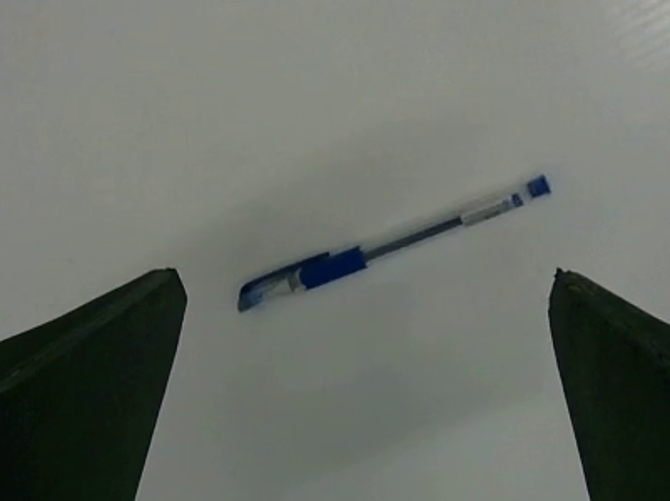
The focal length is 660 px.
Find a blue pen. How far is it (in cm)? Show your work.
Position in the image: (321, 269)
Endpoints: (239, 297), (550, 189)
Apparent size = √((550 - 239)² + (297 - 189)²) = 329 px
Actual size ≈ 14.6 cm
Depth = focal length · actual size / apparent size = 660 · 14.6 / 329 = 29.3 cm
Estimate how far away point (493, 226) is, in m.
0.271
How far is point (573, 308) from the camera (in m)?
0.129
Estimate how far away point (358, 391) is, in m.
0.300
